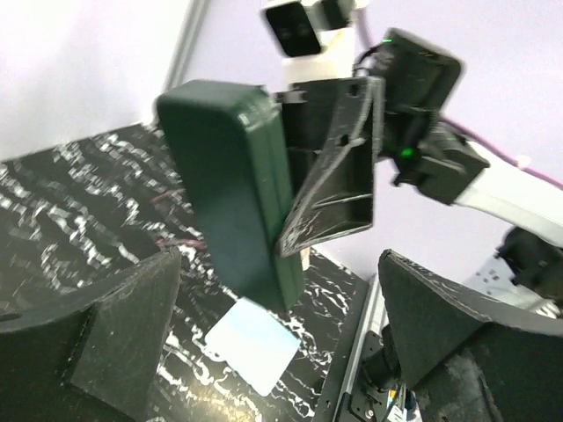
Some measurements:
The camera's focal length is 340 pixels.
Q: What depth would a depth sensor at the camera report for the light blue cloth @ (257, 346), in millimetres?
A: 594
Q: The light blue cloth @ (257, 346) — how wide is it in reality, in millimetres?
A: 137
